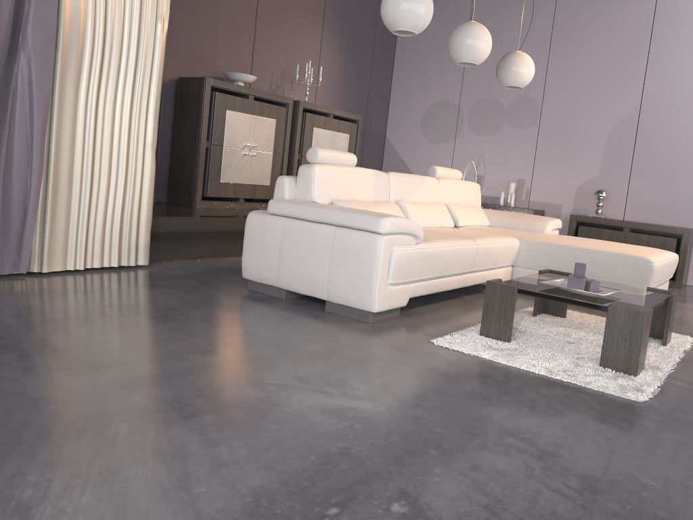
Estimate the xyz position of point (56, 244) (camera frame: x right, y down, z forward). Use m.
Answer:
(-1.58, 0.07, 3.27)

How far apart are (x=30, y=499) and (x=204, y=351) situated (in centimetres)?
105

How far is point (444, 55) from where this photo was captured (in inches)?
288

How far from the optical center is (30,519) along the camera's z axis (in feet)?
3.73

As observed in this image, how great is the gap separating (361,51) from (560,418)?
590 cm

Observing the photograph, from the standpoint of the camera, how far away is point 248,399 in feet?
6.01

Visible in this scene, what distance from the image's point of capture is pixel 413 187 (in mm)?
4321

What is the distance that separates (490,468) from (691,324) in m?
2.91

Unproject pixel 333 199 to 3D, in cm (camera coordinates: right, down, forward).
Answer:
(-7, -18, 356)

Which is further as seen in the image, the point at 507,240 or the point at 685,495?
the point at 507,240

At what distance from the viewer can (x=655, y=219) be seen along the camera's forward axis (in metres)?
5.96

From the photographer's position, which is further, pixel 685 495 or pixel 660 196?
pixel 660 196

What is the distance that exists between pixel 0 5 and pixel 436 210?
9.57ft

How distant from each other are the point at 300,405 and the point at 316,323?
1010mm

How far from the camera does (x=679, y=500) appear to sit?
149 centimetres

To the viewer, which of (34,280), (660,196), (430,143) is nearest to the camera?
(34,280)

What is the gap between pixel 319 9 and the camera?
6.45 m

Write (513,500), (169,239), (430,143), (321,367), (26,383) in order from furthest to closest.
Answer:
(430,143) → (169,239) → (321,367) → (26,383) → (513,500)

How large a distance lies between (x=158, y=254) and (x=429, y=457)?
2879mm

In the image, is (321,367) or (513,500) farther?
(321,367)

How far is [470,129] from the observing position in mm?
7124

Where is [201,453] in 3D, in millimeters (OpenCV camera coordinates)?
(-354, 544, 1460)

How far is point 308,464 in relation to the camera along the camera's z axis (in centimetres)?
146
